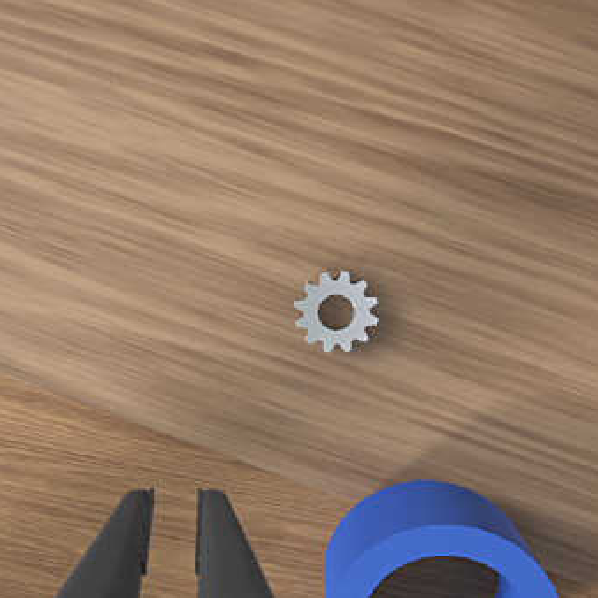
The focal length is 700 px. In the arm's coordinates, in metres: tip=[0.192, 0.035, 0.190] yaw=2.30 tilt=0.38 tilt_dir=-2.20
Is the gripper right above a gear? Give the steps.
Gear: at (345, 329)
Going straight down, the gripper lands at: (244, 308)
Error right in the image ≈ 0.049 m
Error up in the image ≈ -0.008 m
Image right, in the arm's axes = (cos(yaw), sin(yaw)) = (cos(2.30), sin(2.30)) = (-0.666, 0.746)
Image up, in the arm's axes = (-sin(yaw), cos(yaw)) = (-0.746, -0.666)
Move = error right × image right + error up × image up = 0.049 × (-0.666, 0.746) + (-0.008) × (-0.746, -0.666) = (-0.027, 0.042) m
Goal = tip + move = (0.192, 0.035) + (-0.027, 0.042) = (0.165, 0.077) m
Length of the move = √((-0.027)² + 0.042²) = 0.050 m
Lined up (within 0.02 m)? 0.050 ≥ 0.02, so no
